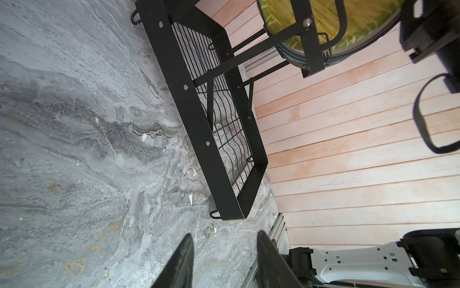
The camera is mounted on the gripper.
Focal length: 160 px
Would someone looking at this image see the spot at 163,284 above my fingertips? no
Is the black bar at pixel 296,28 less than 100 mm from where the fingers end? no
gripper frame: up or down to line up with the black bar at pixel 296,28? up
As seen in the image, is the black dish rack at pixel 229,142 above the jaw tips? yes
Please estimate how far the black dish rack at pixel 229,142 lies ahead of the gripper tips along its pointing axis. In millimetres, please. 344
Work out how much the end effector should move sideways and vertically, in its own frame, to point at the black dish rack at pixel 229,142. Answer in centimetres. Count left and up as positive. -1.5, -9.8
